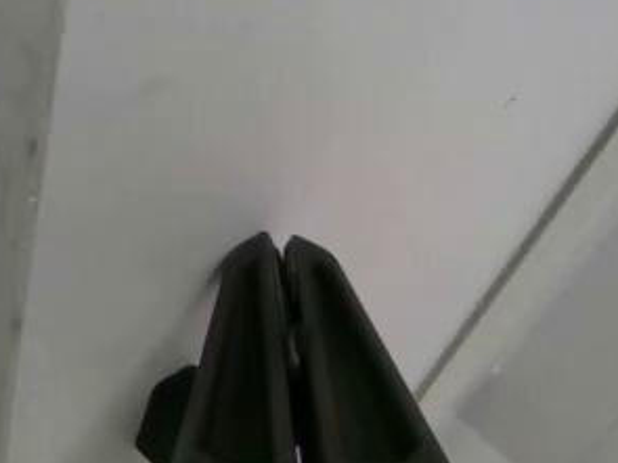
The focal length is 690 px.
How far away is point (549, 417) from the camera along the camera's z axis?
107.8 cm

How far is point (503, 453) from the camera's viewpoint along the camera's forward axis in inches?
44.46

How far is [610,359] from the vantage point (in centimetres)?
102.4

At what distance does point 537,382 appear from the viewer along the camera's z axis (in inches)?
42.24

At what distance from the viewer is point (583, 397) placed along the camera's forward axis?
1060 millimetres
